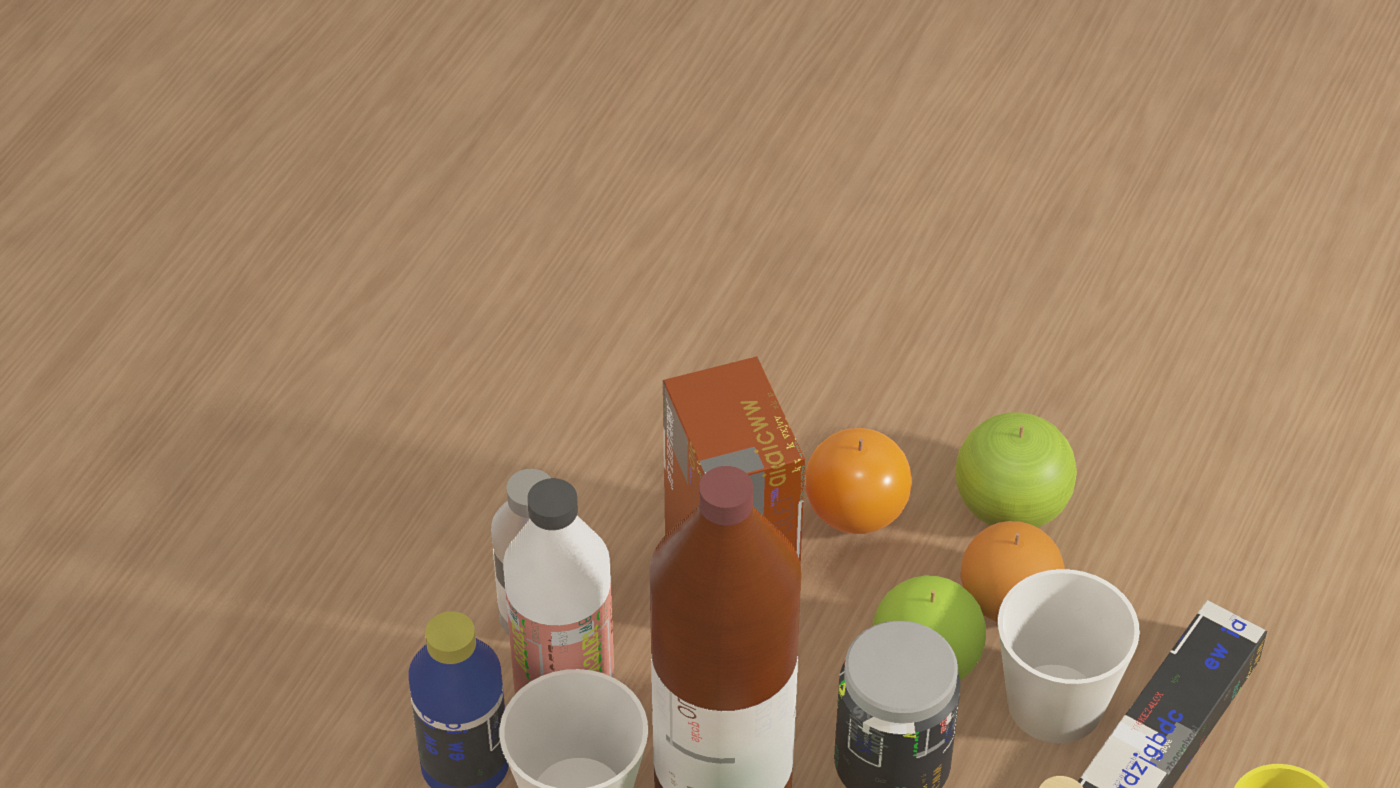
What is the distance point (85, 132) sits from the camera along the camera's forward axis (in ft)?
7.16

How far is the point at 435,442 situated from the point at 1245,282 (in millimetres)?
613

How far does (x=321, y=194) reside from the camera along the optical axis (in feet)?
7.02

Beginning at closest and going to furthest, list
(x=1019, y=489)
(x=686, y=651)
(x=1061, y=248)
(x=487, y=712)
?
(x=686, y=651)
(x=487, y=712)
(x=1019, y=489)
(x=1061, y=248)

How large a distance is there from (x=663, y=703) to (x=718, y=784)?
2.76 inches

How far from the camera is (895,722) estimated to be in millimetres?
1704

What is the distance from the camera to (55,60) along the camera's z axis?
2238 mm

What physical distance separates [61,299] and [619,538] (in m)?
0.47

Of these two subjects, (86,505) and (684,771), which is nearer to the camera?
(684,771)

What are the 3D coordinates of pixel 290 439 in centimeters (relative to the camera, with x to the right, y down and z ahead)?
(-29.0, 3.2, 197.9)

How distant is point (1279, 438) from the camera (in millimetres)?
1980

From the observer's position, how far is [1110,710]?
5.998ft

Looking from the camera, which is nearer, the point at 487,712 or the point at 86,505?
the point at 487,712

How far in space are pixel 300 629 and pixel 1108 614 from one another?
1.759 feet

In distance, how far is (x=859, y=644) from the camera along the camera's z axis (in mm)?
1727

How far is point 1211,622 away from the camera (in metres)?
1.83

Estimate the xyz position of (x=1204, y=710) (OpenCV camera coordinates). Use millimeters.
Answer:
(323, 203, 1786)
